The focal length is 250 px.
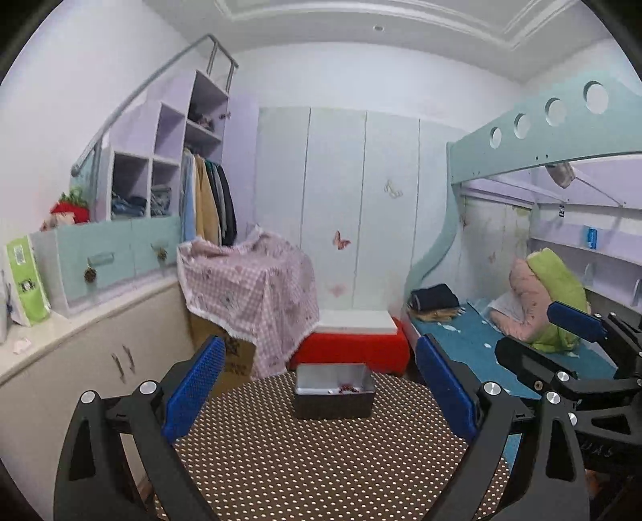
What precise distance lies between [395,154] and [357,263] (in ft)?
2.786

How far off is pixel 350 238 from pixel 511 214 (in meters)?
1.394

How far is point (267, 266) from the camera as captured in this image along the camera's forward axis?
3.515 feet

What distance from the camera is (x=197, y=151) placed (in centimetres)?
149.6

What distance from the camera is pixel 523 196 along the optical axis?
148.6 centimetres

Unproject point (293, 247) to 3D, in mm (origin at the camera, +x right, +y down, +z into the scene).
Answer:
(-180, -136, 1560)

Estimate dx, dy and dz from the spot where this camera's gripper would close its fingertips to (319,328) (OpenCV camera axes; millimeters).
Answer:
(-12, 346, 1410)

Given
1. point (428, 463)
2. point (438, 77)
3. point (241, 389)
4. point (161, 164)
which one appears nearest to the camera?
point (428, 463)

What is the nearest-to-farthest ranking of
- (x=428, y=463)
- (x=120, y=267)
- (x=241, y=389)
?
(x=428, y=463) → (x=241, y=389) → (x=120, y=267)

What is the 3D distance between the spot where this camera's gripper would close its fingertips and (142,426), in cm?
9.9

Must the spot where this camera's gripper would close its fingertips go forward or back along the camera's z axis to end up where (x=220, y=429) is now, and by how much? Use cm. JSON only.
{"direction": "forward", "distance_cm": 21.9}

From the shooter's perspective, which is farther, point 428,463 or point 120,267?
point 120,267

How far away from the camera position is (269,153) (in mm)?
1632

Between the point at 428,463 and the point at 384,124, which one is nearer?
the point at 428,463

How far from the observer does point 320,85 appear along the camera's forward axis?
1.510m

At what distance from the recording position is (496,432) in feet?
0.155

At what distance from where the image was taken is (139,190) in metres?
0.880

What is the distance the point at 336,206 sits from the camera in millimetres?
1694

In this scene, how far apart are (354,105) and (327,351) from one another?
174.2 cm

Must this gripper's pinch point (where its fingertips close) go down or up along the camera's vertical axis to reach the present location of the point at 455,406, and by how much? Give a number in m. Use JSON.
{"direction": "down", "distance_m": 0.017}

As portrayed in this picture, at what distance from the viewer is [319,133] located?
1.590 metres

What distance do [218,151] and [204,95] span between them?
45.7 cm

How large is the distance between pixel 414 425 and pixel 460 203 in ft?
5.557

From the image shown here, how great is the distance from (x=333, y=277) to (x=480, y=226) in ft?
4.002

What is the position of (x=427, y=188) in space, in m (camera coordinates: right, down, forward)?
(0.761, -0.580, 1.619)

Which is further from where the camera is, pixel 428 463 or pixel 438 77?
pixel 438 77

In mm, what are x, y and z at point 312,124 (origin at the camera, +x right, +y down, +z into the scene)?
(-66, -1045, 1577)
